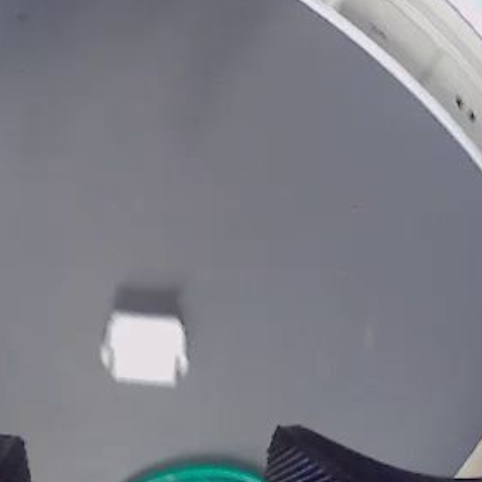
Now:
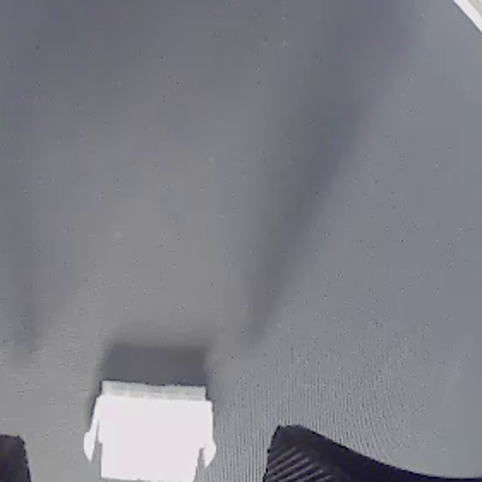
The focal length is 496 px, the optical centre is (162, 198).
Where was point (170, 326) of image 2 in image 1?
[156, 273]
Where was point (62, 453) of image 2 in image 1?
[85, 366]
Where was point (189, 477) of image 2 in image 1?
[170, 378]
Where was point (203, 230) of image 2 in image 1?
[175, 214]
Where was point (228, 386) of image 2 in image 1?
[194, 315]
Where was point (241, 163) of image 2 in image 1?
[198, 174]
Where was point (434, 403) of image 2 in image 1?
[356, 347]
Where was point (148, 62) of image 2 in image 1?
[142, 113]
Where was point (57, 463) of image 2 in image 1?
[81, 375]
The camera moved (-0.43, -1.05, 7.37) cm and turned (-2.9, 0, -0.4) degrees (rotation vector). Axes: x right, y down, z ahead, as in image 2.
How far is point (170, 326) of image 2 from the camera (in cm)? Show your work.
Same point in image 1: (156, 273)
Lens distortion: too large to triangulate
Depth: about 10.8 cm
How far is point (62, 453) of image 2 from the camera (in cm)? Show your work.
Same point in image 1: (85, 366)
Lens distortion: too large to triangulate
Depth: about 10.5 cm
